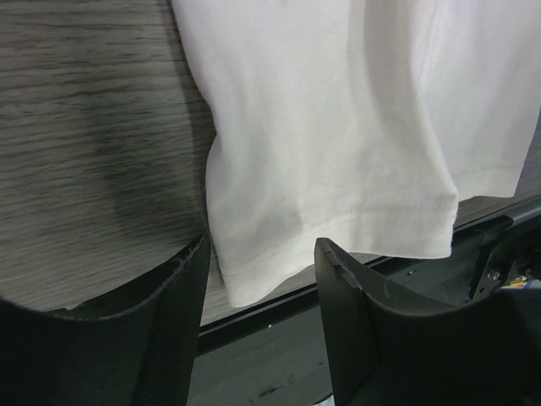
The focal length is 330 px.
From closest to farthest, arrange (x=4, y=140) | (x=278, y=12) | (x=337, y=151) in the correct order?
(x=4, y=140) < (x=278, y=12) < (x=337, y=151)

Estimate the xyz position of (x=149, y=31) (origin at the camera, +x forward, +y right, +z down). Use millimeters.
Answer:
(106, -39, -56)

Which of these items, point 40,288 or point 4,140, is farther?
point 40,288

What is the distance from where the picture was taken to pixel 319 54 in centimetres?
13.8

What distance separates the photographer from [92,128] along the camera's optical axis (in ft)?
0.361

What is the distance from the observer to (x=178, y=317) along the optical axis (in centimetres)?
9.9

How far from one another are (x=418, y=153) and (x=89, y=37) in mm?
147

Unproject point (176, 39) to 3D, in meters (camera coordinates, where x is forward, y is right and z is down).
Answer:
(0.111, -0.032, -0.056)

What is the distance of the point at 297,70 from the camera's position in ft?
0.448

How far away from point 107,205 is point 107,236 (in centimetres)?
1.3

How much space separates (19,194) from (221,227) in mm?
75

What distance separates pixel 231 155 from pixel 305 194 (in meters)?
0.045

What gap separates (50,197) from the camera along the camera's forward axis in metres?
0.113

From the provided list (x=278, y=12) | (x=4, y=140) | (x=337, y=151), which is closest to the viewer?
(x=4, y=140)

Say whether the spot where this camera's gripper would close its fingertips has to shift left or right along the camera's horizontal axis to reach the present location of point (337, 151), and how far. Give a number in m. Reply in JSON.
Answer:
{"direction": "right", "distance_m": 0.036}

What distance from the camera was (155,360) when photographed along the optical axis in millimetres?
77

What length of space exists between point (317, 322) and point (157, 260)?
121mm

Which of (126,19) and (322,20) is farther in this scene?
(322,20)

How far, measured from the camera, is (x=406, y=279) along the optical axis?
25.3 centimetres

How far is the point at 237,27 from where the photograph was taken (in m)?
0.118

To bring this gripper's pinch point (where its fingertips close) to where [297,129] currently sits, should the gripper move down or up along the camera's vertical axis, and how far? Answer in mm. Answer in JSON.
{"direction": "up", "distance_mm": 52}

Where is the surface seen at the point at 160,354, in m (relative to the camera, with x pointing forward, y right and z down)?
(0.081, -0.027, 0.037)

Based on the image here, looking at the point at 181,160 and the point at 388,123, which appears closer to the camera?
the point at 181,160

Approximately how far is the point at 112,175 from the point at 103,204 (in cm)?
1.2

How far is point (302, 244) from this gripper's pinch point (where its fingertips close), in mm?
31

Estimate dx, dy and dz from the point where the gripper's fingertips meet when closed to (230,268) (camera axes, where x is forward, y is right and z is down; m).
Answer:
(0.007, -0.016, 0.012)

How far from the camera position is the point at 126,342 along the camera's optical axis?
61mm
